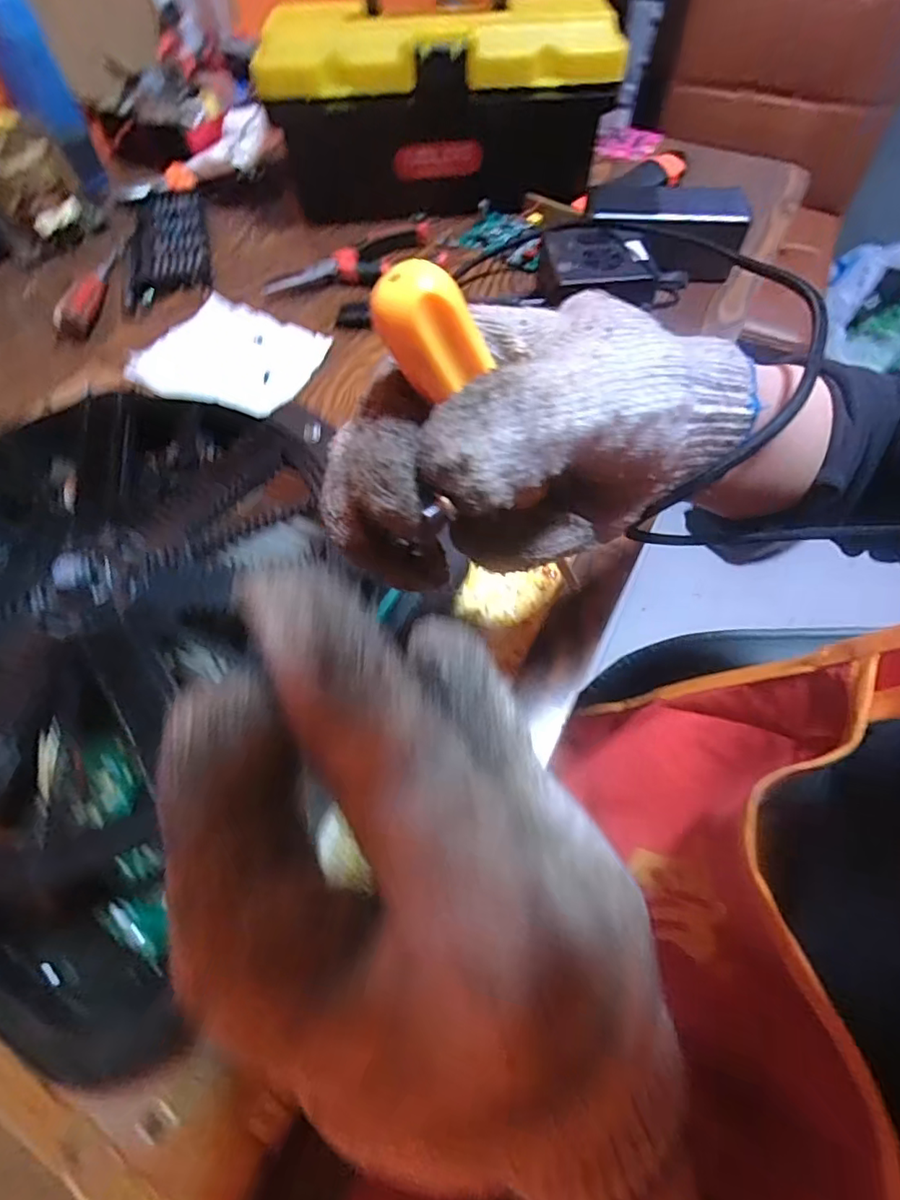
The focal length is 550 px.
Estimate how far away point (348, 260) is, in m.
0.467
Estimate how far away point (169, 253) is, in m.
0.496
